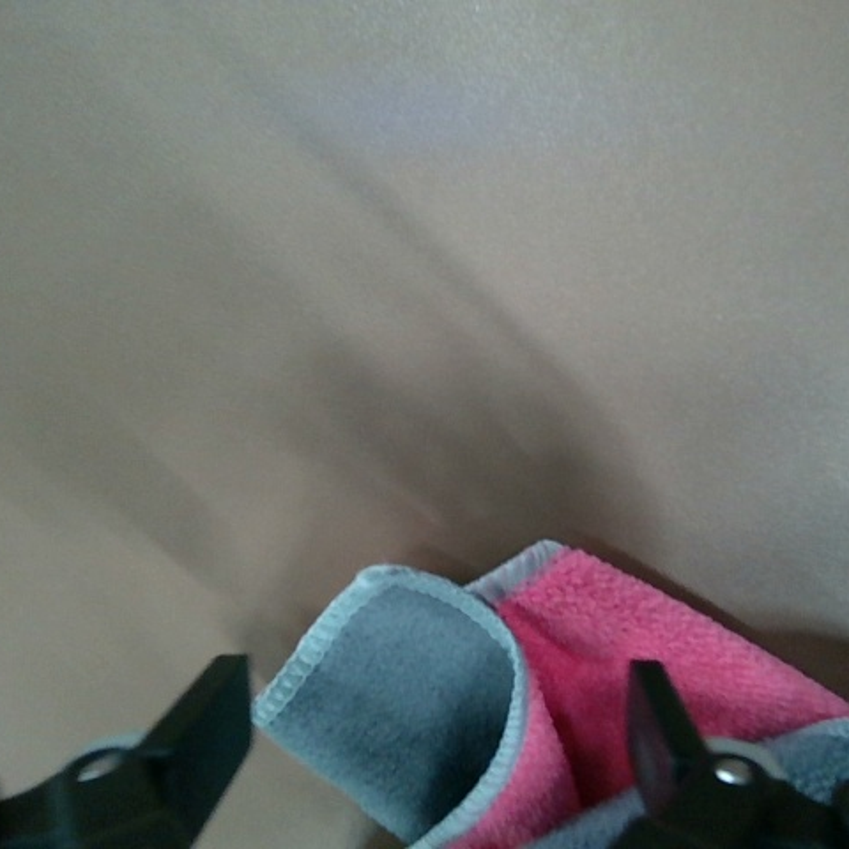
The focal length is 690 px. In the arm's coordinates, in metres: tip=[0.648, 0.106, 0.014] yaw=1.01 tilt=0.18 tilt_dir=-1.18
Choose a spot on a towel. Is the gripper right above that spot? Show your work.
Towel: pixel (460, 708)
Spot straight below the gripper: (445, 676)
Error right in the image ≈ 0.004 m
Error up in the image ≈ -0.010 m
Image right, in the arm's axes = (cos(yaw), sin(yaw)) = (cos(1.01), sin(1.01)) = (0.532, 0.847)
Image up, in the arm's axes = (-sin(yaw), cos(yaw)) = (-0.847, 0.532)
Move = error right · image right + error up · image up = 0.004 · (0.532, 0.847) + (-0.010) · (-0.847, 0.532) = (0.011, -0.002) m
New position = tip + move = (0.648, 0.106) + (0.011, -0.002) = (0.659, 0.104) m
Distance to move = √(0.011² + (-0.002)²) = 0.011 m
Lined up (within 0.02 m)? 0.011 < 0.02, so yes
